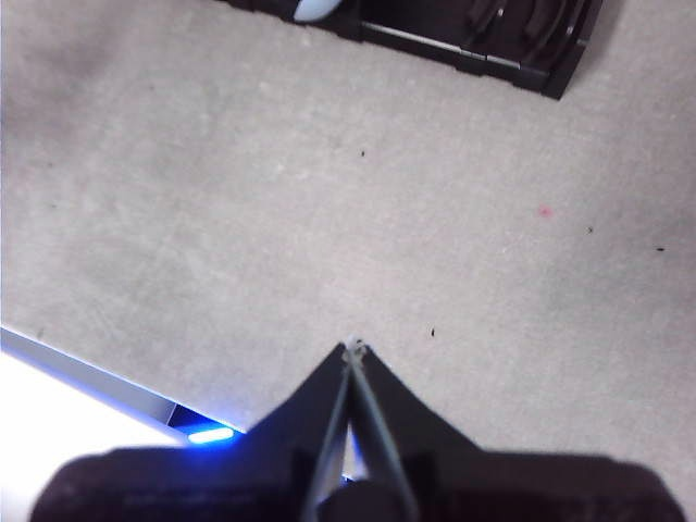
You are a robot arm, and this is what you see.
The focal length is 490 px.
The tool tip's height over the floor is 27 cm.
